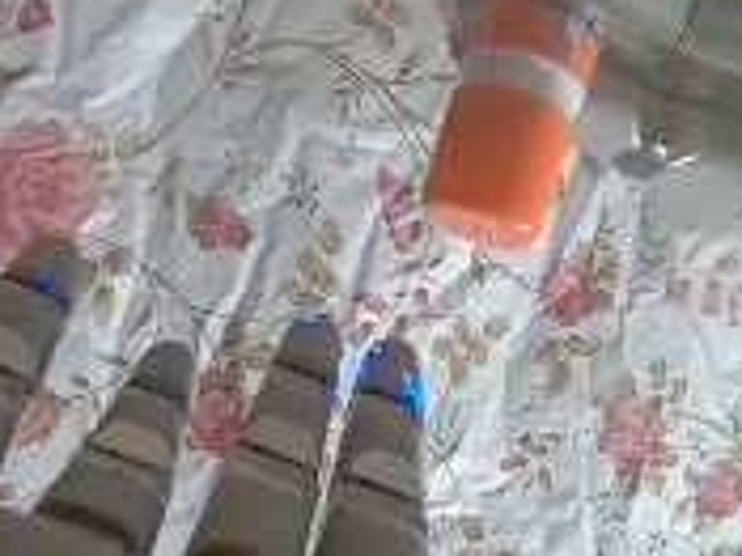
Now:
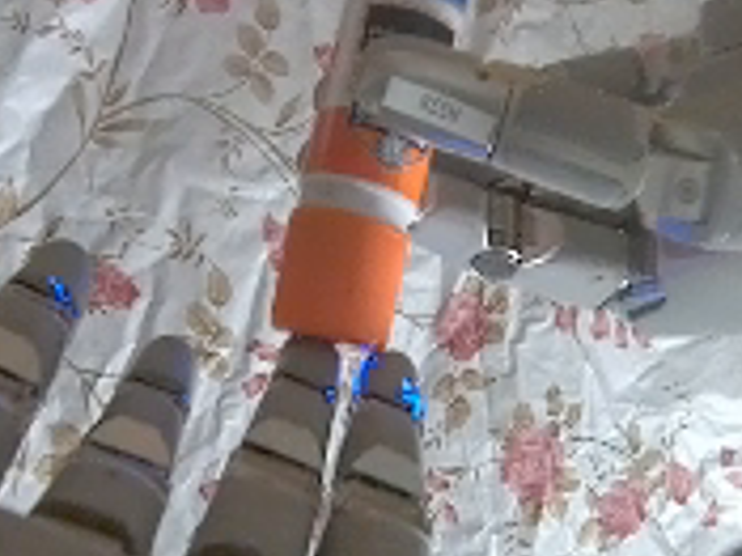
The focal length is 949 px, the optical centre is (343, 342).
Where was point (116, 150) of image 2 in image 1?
[239, 93]
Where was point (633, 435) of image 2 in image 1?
[738, 415]
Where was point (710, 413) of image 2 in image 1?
out of view
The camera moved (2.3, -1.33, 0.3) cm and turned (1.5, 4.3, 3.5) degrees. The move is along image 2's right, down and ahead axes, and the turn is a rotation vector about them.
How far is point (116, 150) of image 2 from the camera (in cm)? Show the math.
In image 1: (239, 93)
Lens distortion: small, but non-square pixels can throw off triangulation
Depth ≈ 61.8 cm
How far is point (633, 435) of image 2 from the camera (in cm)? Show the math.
In image 1: (738, 415)
Lens distortion: small, but non-square pixels can throw off triangulation
Depth ≈ 77.9 cm
